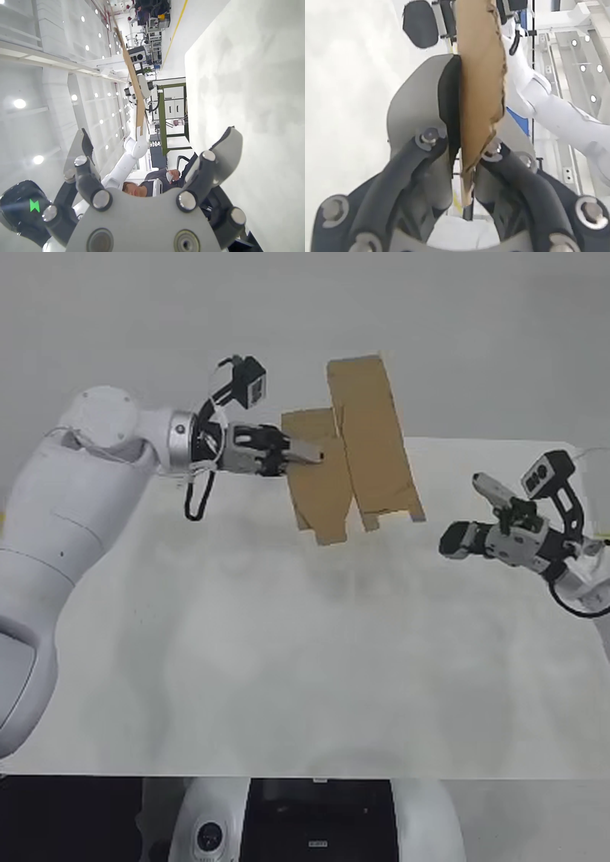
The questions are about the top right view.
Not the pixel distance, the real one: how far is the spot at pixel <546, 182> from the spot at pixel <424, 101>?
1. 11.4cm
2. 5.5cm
2. 5.5cm
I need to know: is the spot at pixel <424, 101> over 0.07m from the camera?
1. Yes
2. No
1. Yes
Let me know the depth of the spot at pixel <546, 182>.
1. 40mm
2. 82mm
2. 82mm
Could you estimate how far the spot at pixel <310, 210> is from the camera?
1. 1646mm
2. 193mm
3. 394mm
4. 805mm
3. 394mm
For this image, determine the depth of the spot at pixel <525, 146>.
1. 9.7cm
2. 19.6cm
1. 9.7cm
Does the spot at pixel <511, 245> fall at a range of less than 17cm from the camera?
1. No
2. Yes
2. Yes
